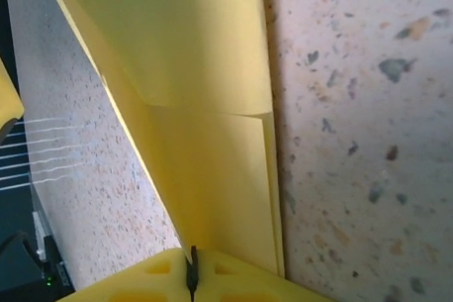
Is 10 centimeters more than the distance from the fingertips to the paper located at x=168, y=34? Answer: Yep
